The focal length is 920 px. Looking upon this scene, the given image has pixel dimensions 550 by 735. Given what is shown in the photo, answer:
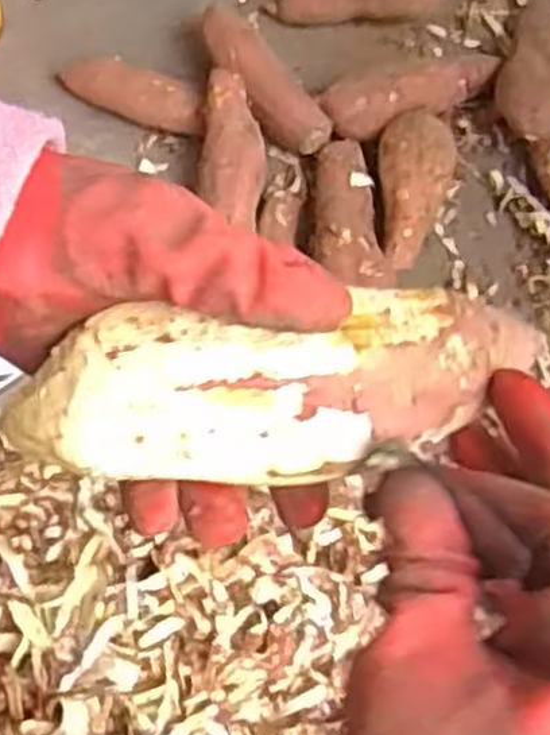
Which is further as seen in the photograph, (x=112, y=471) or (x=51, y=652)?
(x=51, y=652)

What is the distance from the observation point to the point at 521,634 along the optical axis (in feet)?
0.840

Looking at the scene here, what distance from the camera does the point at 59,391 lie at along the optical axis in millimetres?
292

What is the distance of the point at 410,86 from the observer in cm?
81.2

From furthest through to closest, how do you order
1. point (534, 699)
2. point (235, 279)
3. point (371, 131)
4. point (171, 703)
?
point (371, 131) > point (171, 703) > point (235, 279) > point (534, 699)

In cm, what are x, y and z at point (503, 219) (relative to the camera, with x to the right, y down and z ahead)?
(20.9, -13.6, 84.4)

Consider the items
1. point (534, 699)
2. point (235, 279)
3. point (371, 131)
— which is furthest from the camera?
point (371, 131)

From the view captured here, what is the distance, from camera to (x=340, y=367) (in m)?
0.285

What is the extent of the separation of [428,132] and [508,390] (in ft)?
1.771

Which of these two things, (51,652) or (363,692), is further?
(51,652)

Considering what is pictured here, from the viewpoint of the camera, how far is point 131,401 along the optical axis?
28.2 centimetres

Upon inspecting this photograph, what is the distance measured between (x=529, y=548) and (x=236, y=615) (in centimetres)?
48.6

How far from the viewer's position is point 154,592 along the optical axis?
2.365 feet

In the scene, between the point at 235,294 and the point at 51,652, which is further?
the point at 51,652

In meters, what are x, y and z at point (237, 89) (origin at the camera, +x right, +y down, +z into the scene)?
(-0.032, -0.244, 0.790)

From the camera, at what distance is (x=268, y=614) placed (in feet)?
2.384

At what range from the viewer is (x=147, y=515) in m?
0.302

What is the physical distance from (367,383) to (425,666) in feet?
0.268

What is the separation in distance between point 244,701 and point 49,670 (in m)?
0.149

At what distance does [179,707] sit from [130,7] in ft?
2.108

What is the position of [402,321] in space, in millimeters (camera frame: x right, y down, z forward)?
(41, -15, 300)

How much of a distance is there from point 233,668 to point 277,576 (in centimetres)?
7.3

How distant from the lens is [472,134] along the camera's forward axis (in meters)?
0.864
